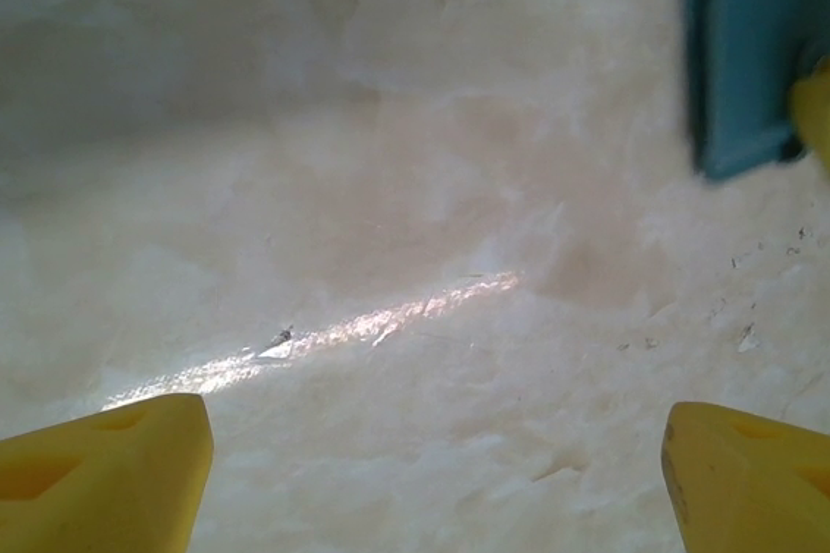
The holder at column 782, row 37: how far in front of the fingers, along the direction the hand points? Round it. 16 cm
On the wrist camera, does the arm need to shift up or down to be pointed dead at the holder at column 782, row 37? Up
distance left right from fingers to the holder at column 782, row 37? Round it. 13 cm right
